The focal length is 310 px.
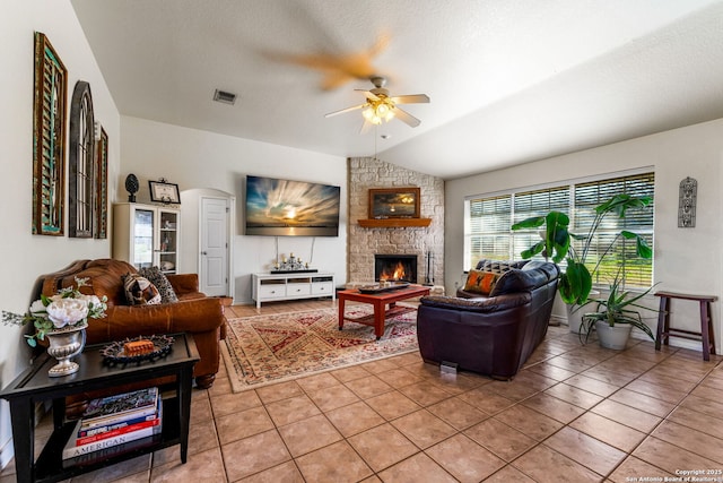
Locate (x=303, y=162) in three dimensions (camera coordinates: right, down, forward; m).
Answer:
(-1.12, -1.52, 6.01)

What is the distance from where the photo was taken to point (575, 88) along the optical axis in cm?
328

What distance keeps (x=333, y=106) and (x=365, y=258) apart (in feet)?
10.3

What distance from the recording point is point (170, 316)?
2098 mm

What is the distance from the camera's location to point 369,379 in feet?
8.57

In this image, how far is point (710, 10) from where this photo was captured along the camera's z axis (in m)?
2.27

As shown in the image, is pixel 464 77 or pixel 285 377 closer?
pixel 285 377

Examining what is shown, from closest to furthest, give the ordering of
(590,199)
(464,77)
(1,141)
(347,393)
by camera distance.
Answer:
(1,141) → (347,393) → (464,77) → (590,199)

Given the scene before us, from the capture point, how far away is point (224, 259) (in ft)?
17.9

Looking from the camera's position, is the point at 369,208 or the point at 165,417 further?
the point at 369,208

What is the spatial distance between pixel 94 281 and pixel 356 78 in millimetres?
2971

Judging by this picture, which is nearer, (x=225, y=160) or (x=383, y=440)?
(x=383, y=440)

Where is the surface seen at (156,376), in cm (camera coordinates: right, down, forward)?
(-101, 66, 154)

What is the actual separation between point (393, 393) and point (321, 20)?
303cm

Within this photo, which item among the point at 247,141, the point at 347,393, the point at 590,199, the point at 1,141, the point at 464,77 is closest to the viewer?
the point at 1,141

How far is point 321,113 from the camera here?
4.37 meters

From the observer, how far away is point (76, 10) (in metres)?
2.51

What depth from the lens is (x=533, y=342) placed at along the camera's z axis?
3.13 meters

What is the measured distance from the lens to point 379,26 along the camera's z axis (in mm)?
2604

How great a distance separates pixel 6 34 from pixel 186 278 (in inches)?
110

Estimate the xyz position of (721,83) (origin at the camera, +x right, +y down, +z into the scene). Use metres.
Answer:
(3.30, -1.45, 2.87)

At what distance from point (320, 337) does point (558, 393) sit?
7.85 feet

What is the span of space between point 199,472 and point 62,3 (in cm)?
326
